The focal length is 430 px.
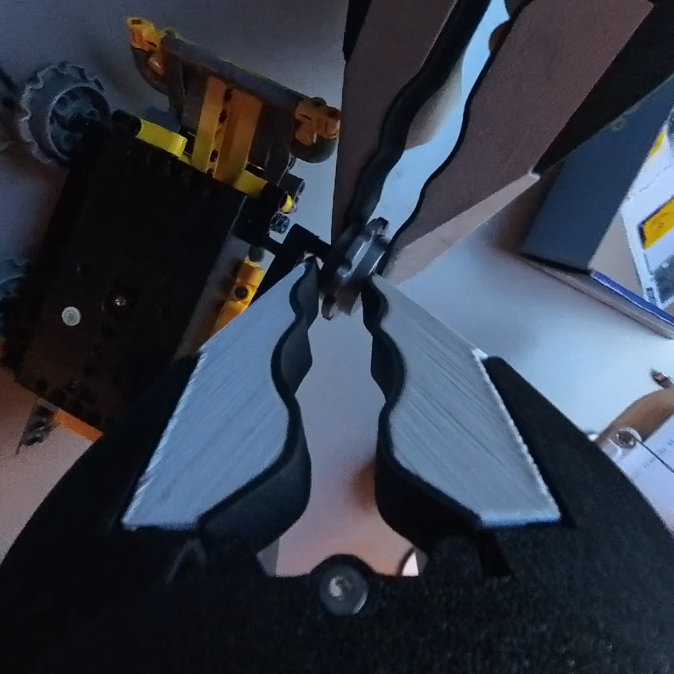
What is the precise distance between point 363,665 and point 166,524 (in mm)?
33

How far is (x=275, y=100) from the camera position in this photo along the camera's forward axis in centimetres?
14.6

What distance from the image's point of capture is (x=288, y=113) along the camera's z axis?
0.480 feet

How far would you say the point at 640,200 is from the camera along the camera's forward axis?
0.995ft

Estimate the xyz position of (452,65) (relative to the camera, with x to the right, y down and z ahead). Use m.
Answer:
(0.035, -0.082, 0.124)

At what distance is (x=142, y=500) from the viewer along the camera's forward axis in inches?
2.66

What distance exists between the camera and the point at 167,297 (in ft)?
0.508

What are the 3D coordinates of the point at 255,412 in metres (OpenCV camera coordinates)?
(-0.016, 0.014, 0.082)

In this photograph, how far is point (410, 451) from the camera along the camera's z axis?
0.245ft

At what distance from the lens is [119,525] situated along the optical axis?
0.064 meters

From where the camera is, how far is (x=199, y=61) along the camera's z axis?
0.486ft

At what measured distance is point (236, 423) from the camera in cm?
8.0

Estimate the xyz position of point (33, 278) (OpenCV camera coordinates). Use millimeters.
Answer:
(-122, -24, 174)
